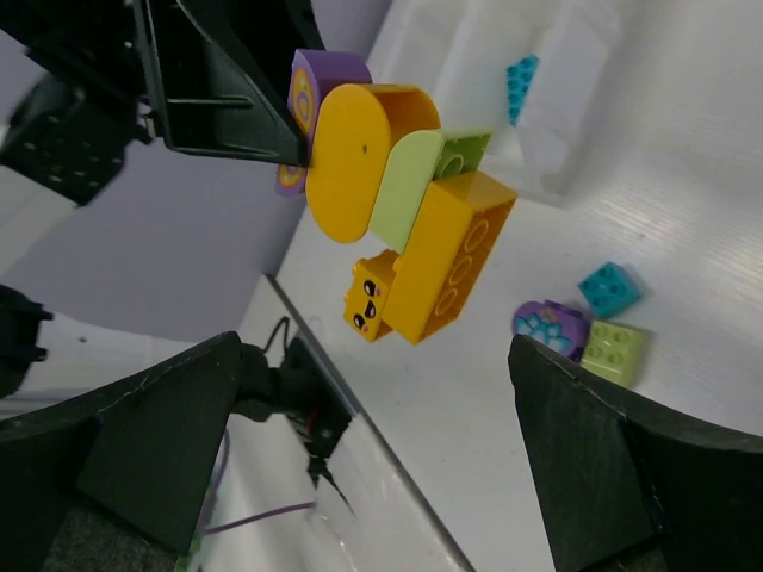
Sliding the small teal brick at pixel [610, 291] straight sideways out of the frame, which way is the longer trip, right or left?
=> left
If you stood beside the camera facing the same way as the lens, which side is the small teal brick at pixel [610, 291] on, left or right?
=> right
